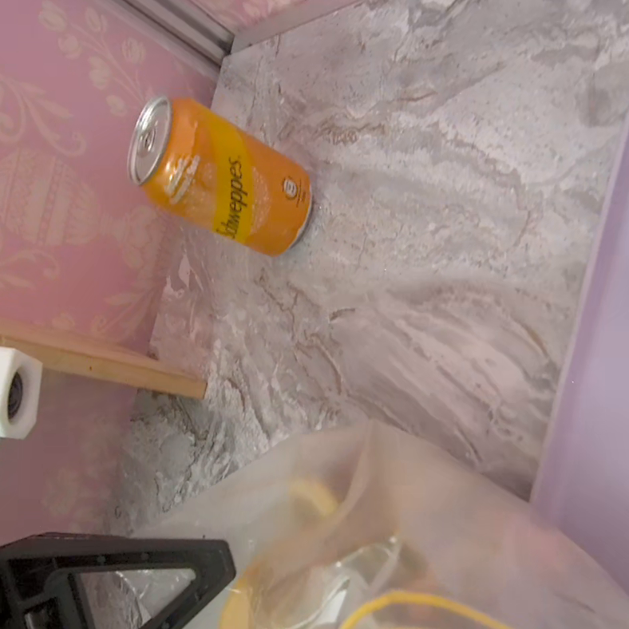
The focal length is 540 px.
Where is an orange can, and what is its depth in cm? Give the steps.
Location: (209, 174)
Endpoints: (192, 221), (244, 133)
Span in pixels = sqrt((244 - 192)**2 + (221 - 133)**2) = 102 px
Physical span ~ 6.2 cm
Distance from the camera = focal length * physical span / span in pixels = 540 * 6.2 / 102 = 32.8 cm
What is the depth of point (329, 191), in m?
0.381
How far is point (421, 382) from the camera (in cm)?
29.6
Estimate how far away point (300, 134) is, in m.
0.419
